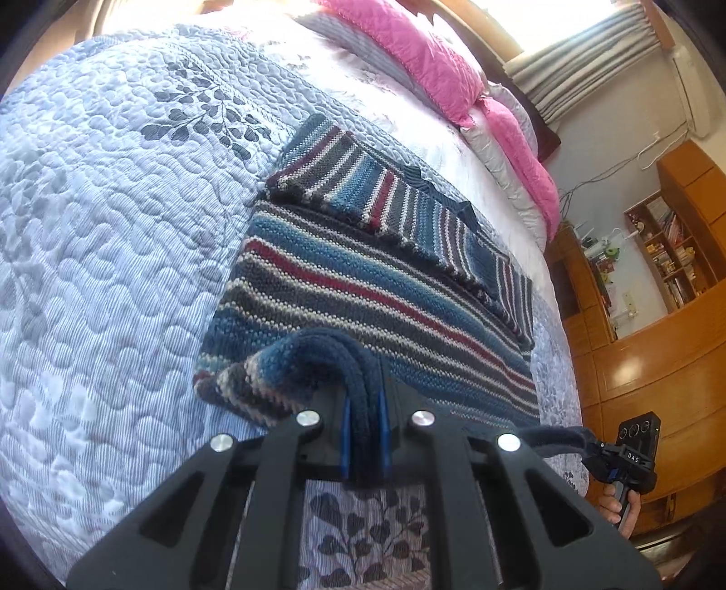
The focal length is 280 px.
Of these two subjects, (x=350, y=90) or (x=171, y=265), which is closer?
(x=171, y=265)

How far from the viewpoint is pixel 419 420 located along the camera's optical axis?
76mm

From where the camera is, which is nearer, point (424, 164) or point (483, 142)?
point (424, 164)

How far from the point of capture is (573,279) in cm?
175.4

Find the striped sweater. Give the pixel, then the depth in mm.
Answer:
(363, 291), 265 mm

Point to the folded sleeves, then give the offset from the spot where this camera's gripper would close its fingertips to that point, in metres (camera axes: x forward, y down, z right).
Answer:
[386, 204], offset (0.223, -0.159, 0.030)

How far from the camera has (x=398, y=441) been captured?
73 millimetres

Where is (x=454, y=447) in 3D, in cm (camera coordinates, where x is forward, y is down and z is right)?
(6.4, 3.9, 2.4)

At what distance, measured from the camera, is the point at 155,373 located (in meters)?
0.14

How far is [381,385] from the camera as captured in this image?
102mm

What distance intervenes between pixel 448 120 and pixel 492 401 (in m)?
0.87

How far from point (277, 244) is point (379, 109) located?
43.0 cm

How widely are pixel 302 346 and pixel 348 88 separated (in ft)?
1.82

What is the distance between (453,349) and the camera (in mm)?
313

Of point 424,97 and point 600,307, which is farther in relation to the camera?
point 600,307

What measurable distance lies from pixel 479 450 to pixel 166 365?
0.592 feet

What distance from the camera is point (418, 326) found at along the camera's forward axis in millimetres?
293

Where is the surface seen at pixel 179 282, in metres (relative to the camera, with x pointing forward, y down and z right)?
(0.172, -0.013, -0.134)

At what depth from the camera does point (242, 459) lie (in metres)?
0.06
